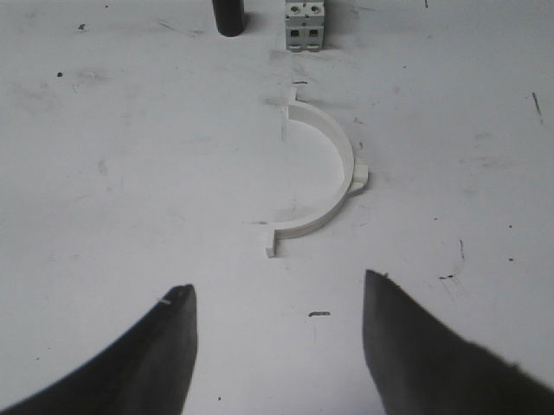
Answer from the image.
For the TCP to aim directly at the breaker, the required in-plane correction is 0.9 in to the right and 3.4 in up.
Counting only the direction the gripper points, the breaker is ahead of the jaw tips by 12.6 in.
